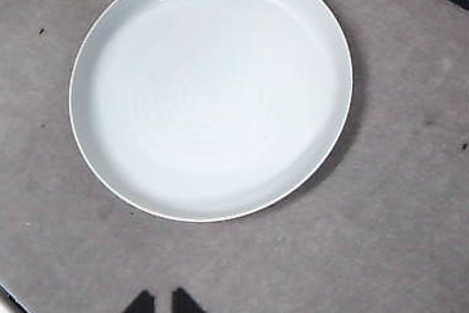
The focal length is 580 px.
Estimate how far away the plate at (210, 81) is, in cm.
38.5
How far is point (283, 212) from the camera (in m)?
0.363
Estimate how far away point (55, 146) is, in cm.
41.0
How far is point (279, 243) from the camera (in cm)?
35.8
